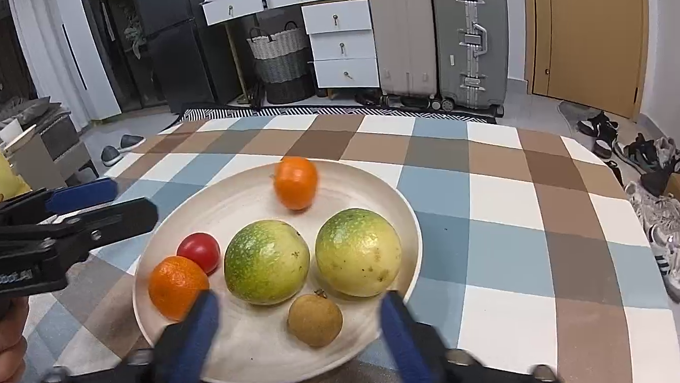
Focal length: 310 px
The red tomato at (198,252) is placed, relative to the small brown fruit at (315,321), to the left in this shot.
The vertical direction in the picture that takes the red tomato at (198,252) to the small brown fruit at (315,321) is down.
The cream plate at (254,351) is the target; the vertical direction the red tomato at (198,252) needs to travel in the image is down.
